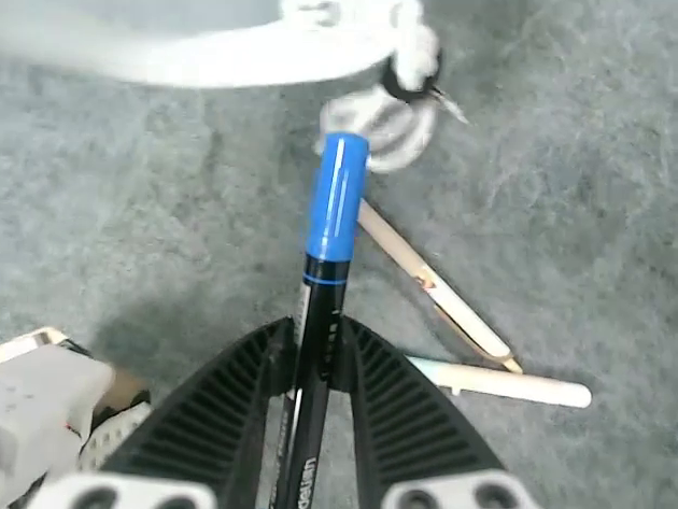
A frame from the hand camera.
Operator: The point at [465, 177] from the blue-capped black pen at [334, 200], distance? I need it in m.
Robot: Approx. 0.149 m
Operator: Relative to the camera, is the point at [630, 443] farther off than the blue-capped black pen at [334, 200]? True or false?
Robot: True
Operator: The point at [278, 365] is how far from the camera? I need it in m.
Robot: Approx. 0.116 m
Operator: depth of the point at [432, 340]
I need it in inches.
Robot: Approx. 10.4 in
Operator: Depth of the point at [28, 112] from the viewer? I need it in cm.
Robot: Approx. 27.4 cm
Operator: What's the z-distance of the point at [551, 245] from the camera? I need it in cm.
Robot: Approx. 25.3 cm
